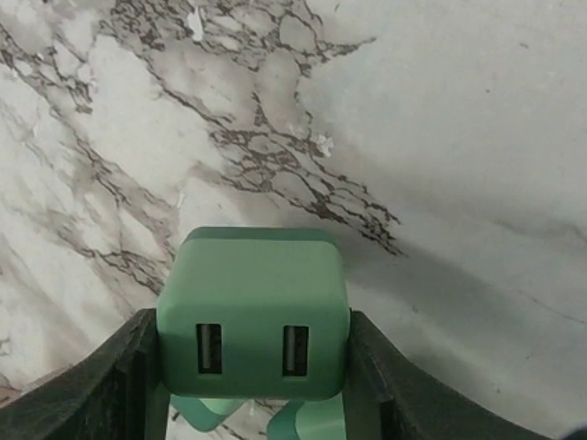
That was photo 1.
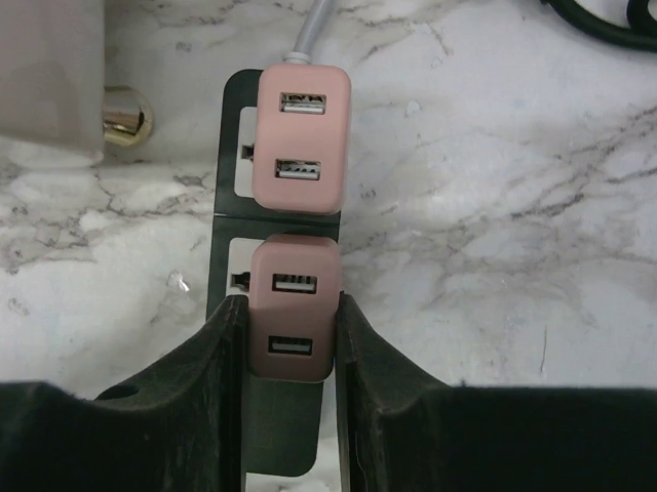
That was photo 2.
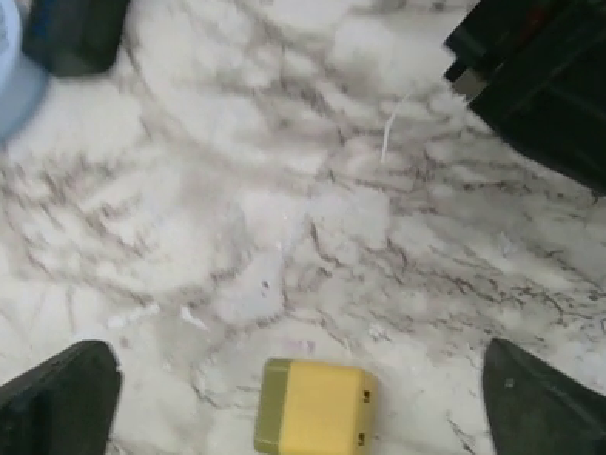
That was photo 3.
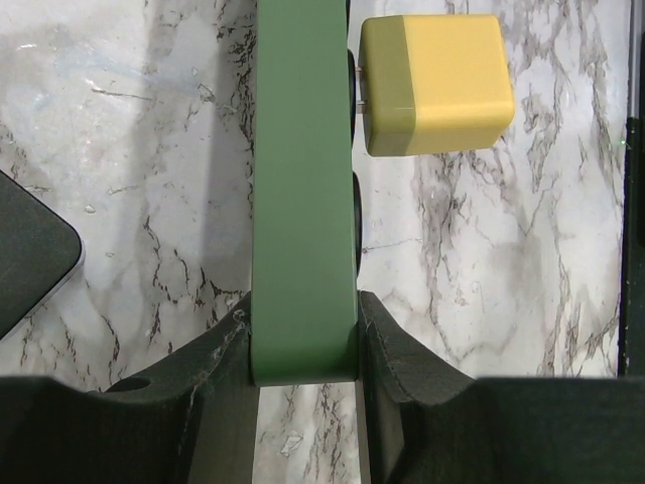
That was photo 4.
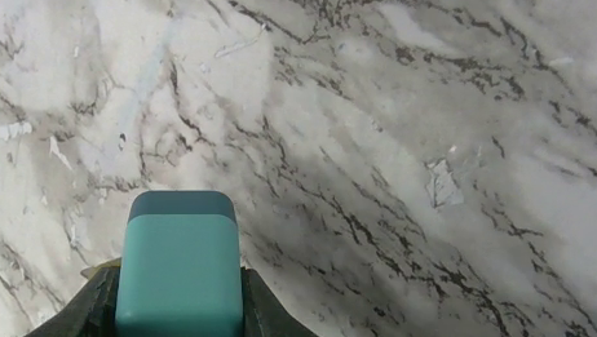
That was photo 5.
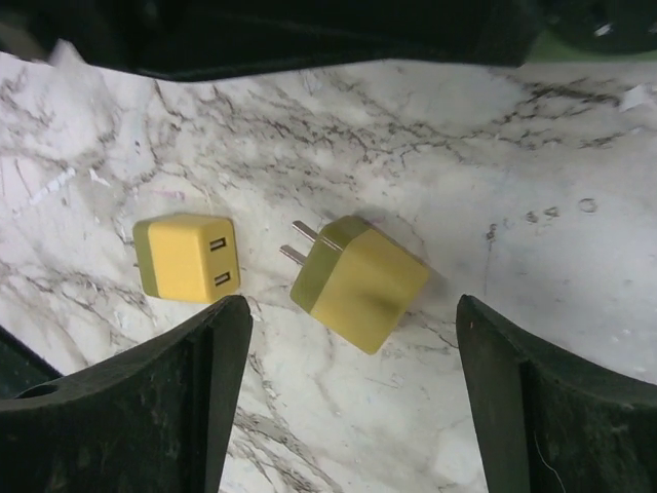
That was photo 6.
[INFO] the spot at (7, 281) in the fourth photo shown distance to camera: 5.1 in
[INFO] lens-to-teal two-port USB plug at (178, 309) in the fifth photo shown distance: 4.2 in
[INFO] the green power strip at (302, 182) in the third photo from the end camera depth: 4.8 in
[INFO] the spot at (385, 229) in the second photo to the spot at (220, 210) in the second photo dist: 2.9 in
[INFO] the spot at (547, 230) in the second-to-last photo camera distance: 5.1 in
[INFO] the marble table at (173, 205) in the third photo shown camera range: 14.4 in
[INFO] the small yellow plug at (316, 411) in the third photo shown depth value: 10.7 in
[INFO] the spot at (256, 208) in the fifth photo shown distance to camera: 6.8 in
